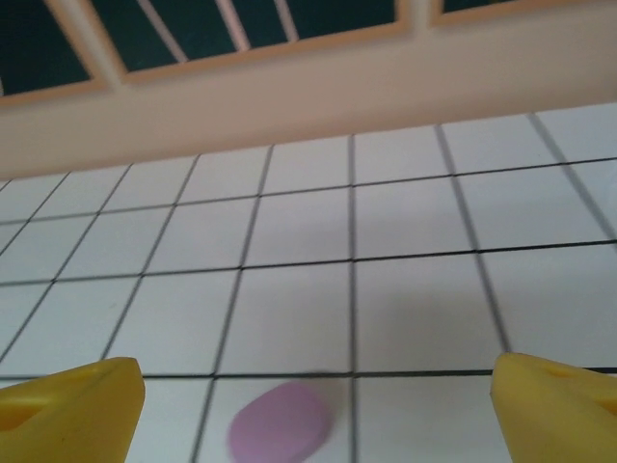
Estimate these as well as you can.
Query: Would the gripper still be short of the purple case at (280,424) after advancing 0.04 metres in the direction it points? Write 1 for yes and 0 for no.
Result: 1
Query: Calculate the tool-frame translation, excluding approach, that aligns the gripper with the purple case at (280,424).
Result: 0.018 metres left / 0.121 metres down.
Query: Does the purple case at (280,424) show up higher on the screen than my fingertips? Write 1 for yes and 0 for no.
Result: 0.
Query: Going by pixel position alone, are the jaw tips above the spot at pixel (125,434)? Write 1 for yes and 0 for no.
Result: 1.
